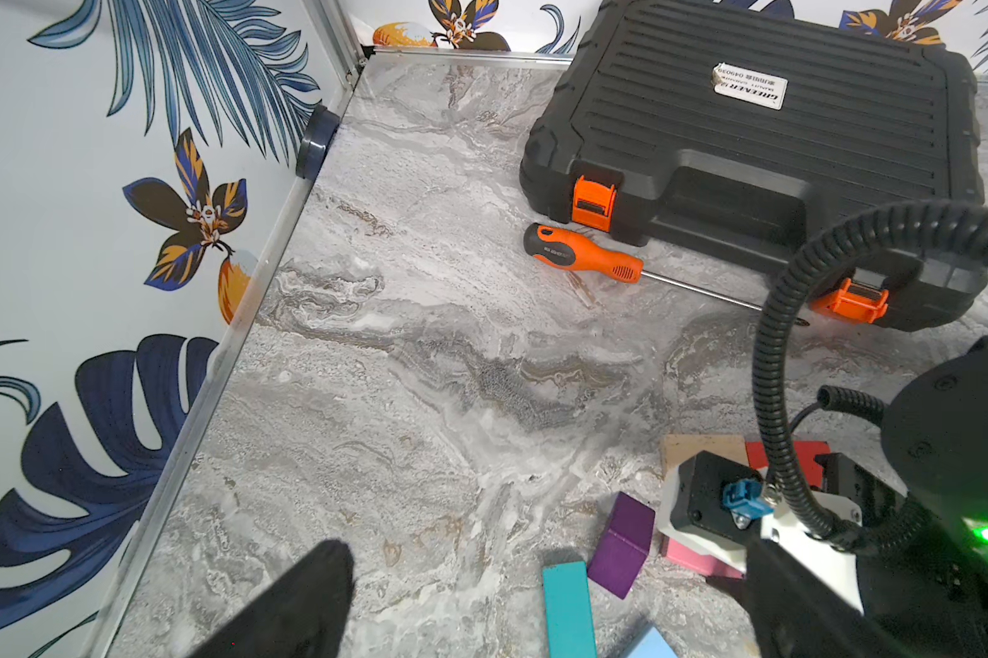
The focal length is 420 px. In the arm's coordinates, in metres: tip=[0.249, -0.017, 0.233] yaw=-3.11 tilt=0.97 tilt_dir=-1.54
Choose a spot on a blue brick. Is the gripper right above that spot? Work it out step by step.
Blue brick: pixel (564, 580)
Going straight down, the gripper lands at: (549, 569)
Offset right in the image ~ 0.010 m
Offset up in the image ~ -0.006 m
Image right, in the arm's axes = (cos(yaw), sin(yaw)) = (cos(-3.11), sin(-3.11)) = (-1.000, -0.032)
Image up, in the arm's axes = (-sin(yaw), cos(yaw)) = (0.032, -1.000)
Move = offset right * image right + offset up * image up = 0.010 * (-1.000, -0.032) + (-0.006) * (0.032, -1.000) = (-0.010, 0.006) m
New position = tip + move = (0.249, -0.017) + (-0.010, 0.006) = (0.239, -0.011) m
Length of the move = sqrt((-0.010)**2 + 0.006**2) = 0.012 m
Lined up (within 0.02 m)? 0.012 < 0.02, so yes
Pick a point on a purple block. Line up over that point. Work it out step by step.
Purple block: pixel (623, 549)
Going straight down, the gripper lands at: (549, 569)
Offset right in the image ~ 0.048 m
Offset up in the image ~ 0.010 m
Image right, in the arm's axes = (cos(yaw), sin(yaw)) = (cos(-3.11), sin(-3.11)) = (-1.000, -0.032)
Image up, in the arm's axes = (-sin(yaw), cos(yaw)) = (0.032, -1.000)
Move = offset right * image right + offset up * image up = 0.048 * (-1.000, -0.032) + 0.010 * (0.032, -1.000) = (-0.048, -0.012) m
New position = tip + move = (0.249, -0.017) + (-0.048, -0.012) = (0.201, -0.029) m
Length of the move = sqrt((-0.048)**2 + (-0.012)**2) = 0.049 m
Lined up before moving (within 0.02 m)? 0.049 >= 0.02, so no
